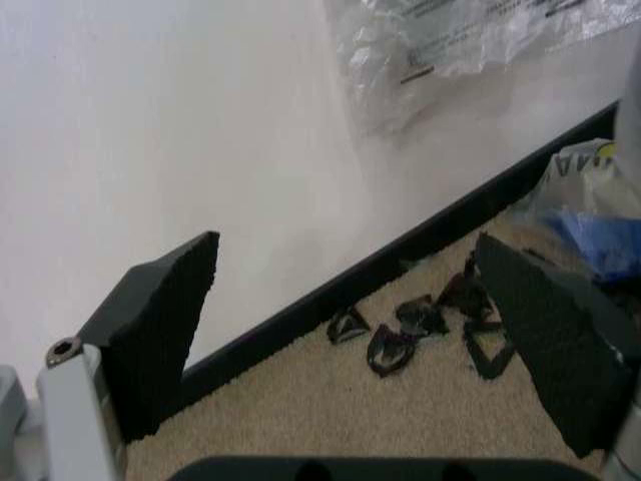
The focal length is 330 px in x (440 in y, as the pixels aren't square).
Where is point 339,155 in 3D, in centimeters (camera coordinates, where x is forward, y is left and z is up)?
(44.4, -2.8, 8.7)

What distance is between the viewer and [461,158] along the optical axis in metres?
0.494

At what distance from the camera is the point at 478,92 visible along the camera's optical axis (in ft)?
1.524

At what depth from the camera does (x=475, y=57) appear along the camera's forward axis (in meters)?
0.367

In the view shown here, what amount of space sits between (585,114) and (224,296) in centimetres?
60.5

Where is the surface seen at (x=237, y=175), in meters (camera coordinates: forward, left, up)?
(0.421, 0.105, 0.063)

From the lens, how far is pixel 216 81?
1.238ft

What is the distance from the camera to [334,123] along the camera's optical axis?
1.400ft

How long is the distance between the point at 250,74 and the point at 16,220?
0.306m

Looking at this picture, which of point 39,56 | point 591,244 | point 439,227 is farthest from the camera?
point 439,227

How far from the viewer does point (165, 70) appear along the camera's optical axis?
36.1 centimetres

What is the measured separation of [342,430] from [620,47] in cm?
58.7

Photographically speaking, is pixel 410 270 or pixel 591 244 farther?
pixel 410 270

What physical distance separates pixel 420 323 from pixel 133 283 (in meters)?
0.427

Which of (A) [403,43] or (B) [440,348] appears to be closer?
(A) [403,43]

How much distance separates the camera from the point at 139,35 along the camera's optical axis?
344mm

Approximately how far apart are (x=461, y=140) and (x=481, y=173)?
0.061m

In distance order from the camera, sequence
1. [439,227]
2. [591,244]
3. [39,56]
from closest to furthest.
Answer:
[39,56], [591,244], [439,227]

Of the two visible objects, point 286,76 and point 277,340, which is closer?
point 286,76

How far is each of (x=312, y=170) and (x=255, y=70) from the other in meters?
0.119

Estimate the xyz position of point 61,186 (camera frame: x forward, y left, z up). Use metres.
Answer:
(0.378, 0.303, 0.047)

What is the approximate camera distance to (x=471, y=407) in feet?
1.217

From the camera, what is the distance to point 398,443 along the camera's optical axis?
37.6 cm
